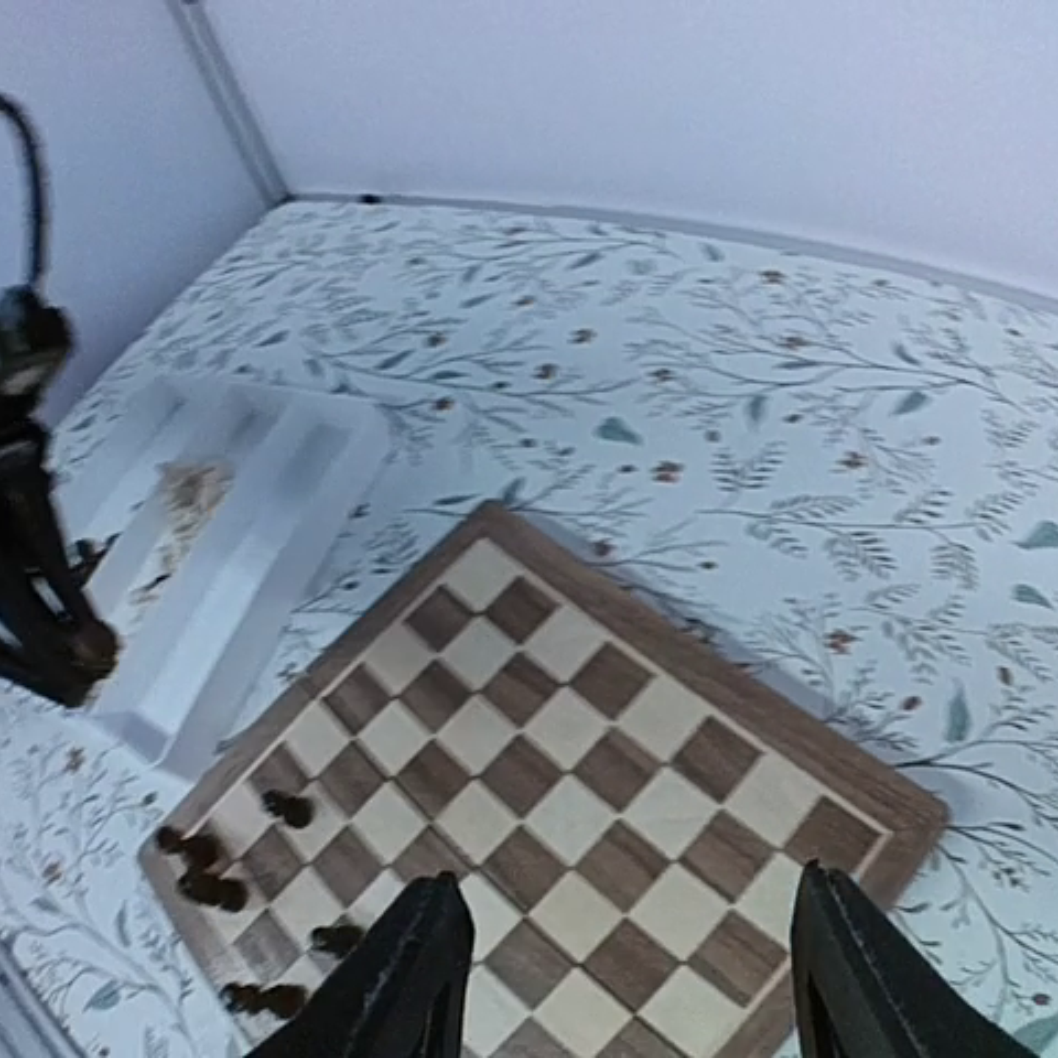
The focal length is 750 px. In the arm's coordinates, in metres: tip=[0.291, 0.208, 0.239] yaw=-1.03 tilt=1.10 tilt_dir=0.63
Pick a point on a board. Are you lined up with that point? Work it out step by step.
Board: at (569, 730)
Going straight down, the gripper lands at: (720, 973)
Gap right in the image ≈ -0.060 m
Gap up in the image ≈ 0.110 m
Image right, in the arm's axes = (cos(yaw), sin(yaw)) = (cos(-1.03), sin(-1.03)) = (0.515, -0.857)
Image up, in the arm's axes = (-sin(yaw), cos(yaw)) = (0.857, 0.515)
Move = gap right * image right + gap up * image up = -0.060 * (0.515, -0.857) + 0.110 * (0.857, 0.515) = (0.063, 0.108) m
New position = tip + move = (0.291, 0.208) + (0.063, 0.108) = (0.354, 0.316) m
Length of the move = sqrt(0.063^2 + 0.108^2) = 0.125 m
Lined up (within 0.02 m)? 0.125 >= 0.02, so no
